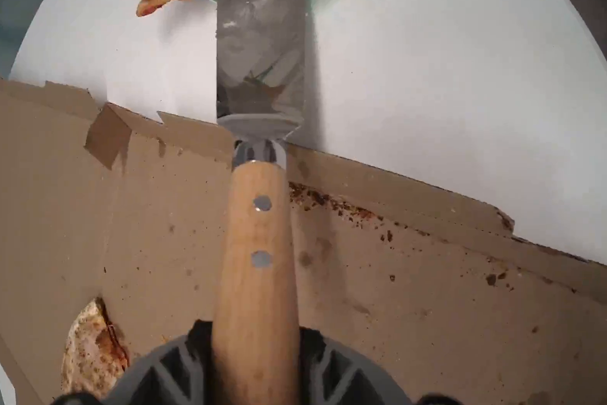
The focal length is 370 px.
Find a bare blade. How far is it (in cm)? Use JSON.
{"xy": [259, 0], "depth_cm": 20.9}
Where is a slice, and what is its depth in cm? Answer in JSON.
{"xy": [94, 357], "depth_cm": 37.6}
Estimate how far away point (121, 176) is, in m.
0.369
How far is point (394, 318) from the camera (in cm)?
20.9
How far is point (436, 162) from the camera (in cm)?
19.6
